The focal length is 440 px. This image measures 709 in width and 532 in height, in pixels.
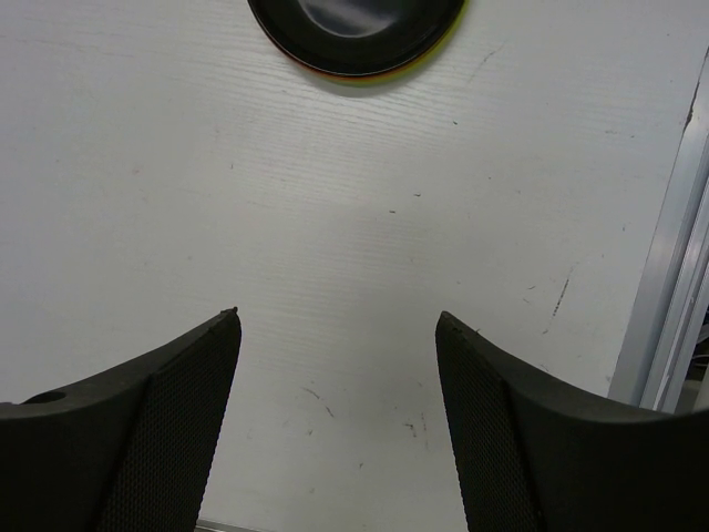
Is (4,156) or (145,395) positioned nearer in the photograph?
(145,395)

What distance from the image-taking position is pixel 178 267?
349 millimetres

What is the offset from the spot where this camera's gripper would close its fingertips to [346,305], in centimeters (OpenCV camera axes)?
(0.0, 0.9, 19.3)

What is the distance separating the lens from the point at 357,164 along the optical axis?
323mm

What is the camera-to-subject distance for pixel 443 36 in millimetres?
282

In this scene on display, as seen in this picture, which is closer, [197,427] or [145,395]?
[145,395]

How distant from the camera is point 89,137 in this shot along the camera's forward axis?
0.336 m

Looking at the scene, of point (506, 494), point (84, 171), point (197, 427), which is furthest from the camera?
point (84, 171)

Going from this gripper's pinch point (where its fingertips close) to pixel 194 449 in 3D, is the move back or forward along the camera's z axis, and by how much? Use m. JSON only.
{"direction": "back", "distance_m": 0.042}

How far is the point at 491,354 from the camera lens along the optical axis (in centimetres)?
10.4

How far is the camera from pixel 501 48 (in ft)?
0.984

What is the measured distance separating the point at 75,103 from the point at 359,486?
38.5 cm

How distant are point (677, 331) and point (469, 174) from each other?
0.204 m

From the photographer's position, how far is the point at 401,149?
0.318 metres

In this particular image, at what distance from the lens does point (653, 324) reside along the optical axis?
328 mm

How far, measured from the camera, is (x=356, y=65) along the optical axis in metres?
0.287

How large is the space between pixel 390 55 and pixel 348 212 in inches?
4.36

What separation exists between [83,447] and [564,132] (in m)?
0.333

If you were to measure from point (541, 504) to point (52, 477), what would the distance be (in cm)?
7.2

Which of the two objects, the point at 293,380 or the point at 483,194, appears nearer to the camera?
the point at 483,194

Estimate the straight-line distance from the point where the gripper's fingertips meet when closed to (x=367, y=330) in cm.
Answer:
19.9

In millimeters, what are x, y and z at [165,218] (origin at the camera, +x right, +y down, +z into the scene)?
(-150, -43, 342)

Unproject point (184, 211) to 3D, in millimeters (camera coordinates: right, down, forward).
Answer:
(-134, -48, 340)

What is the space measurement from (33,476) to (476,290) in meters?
0.308

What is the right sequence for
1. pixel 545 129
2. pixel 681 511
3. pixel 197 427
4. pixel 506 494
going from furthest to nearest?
pixel 545 129
pixel 197 427
pixel 506 494
pixel 681 511

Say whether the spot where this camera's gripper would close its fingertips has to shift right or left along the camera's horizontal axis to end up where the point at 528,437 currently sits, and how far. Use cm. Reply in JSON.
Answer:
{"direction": "right", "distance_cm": 3.5}

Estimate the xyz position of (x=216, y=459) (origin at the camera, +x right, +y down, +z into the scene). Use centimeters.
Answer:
(-12.1, 16.4, 37.8)
